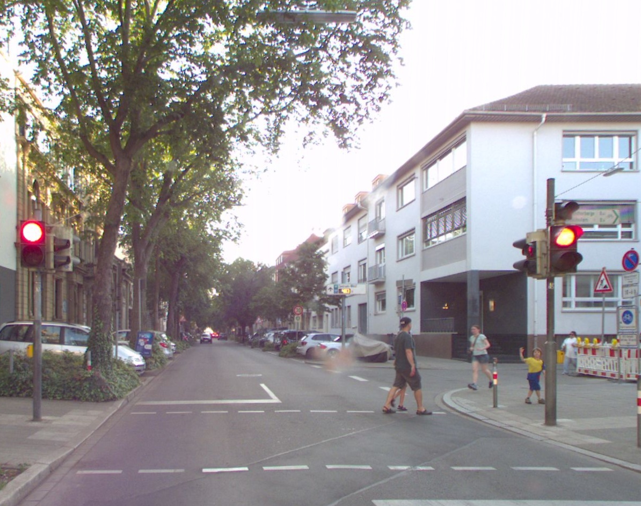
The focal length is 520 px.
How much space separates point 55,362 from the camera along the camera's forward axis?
1098cm

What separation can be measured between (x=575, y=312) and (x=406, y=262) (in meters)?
9.29

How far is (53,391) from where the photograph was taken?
963 centimetres

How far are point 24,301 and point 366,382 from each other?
15.6 meters

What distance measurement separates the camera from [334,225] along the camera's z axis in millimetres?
47177

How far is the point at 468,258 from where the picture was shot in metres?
25.1

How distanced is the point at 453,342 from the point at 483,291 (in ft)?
13.5

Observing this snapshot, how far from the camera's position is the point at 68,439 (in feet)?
21.1

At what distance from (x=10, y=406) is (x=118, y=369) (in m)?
3.53

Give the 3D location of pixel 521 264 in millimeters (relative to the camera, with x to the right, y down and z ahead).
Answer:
(3247, 274, 9832)

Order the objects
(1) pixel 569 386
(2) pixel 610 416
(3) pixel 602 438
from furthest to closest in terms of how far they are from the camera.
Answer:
(1) pixel 569 386 > (2) pixel 610 416 > (3) pixel 602 438

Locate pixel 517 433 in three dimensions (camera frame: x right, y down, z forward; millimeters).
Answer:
(2908, 2759, 8444)

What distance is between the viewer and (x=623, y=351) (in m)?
16.9

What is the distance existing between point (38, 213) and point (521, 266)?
809cm

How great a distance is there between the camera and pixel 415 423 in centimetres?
873

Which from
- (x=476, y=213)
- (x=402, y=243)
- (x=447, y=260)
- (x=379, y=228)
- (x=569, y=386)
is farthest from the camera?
(x=379, y=228)

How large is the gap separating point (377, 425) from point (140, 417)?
4053mm

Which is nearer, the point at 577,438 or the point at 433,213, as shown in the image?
the point at 577,438

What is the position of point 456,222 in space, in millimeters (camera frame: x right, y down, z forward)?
(6893, -1409, 30817)

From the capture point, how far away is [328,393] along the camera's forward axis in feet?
40.8

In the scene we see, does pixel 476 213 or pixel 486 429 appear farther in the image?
pixel 476 213

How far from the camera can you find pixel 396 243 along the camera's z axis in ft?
111

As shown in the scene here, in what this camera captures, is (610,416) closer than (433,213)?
Yes
